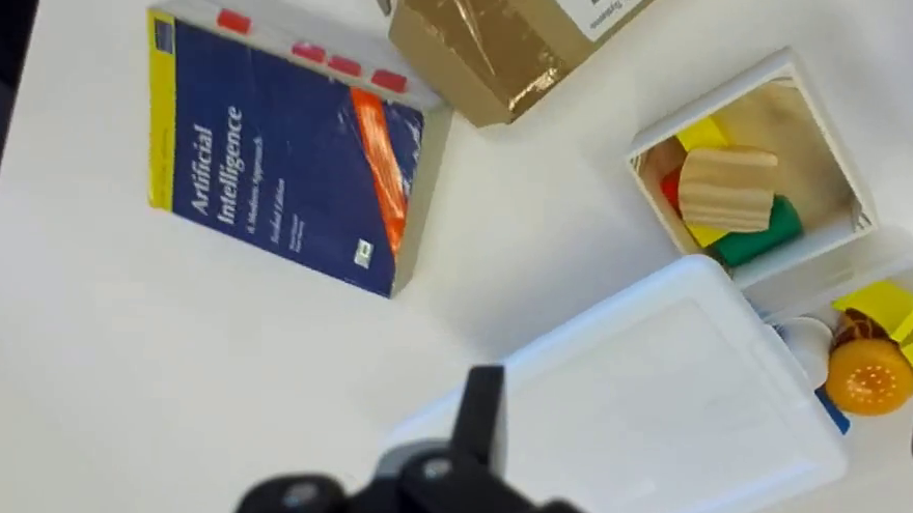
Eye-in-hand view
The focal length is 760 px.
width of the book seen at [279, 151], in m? approximately 0.246 m
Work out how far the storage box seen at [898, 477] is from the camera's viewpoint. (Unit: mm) approximately 667 mm
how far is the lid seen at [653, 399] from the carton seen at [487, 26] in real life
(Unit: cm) approximately 28.7 cm
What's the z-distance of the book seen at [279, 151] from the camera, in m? approximately 0.630 m
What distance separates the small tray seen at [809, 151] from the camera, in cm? approximately 56.2 cm
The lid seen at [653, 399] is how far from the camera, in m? approximately 0.554 m
